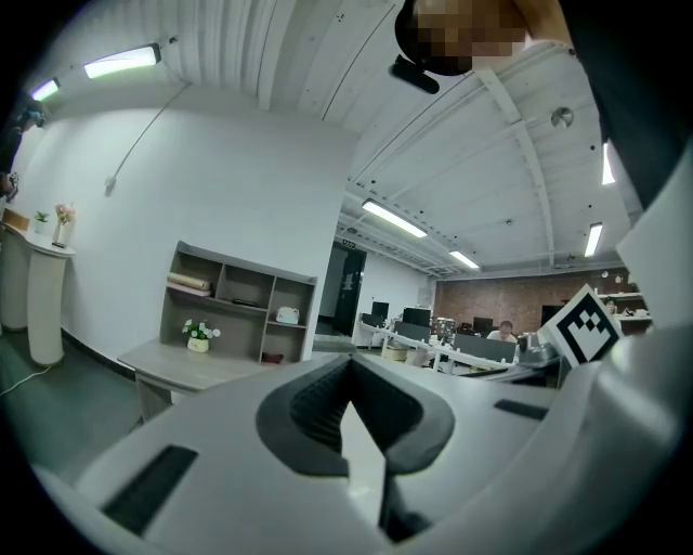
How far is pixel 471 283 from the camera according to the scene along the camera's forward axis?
449.1 centimetres

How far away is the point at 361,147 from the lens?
162.3cm

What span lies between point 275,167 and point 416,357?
3410mm

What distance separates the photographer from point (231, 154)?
869 mm

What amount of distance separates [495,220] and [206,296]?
12.358ft

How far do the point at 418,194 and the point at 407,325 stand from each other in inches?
85.36

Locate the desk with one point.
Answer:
(191, 366)

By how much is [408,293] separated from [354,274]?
6.356 feet

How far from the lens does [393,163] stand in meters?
1.744

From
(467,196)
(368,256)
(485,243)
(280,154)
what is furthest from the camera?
(368,256)

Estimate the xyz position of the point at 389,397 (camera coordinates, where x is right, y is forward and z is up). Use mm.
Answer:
(21, 71, -61)

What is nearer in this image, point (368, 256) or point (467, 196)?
point (467, 196)

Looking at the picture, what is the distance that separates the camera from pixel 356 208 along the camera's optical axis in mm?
2851

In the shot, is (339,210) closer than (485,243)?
Yes

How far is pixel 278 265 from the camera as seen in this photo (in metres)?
1.017

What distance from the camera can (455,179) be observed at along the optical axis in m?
1.696

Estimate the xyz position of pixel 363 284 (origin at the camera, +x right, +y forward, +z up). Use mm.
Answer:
(427, 4406, -184)

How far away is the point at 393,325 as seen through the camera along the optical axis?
3057 mm
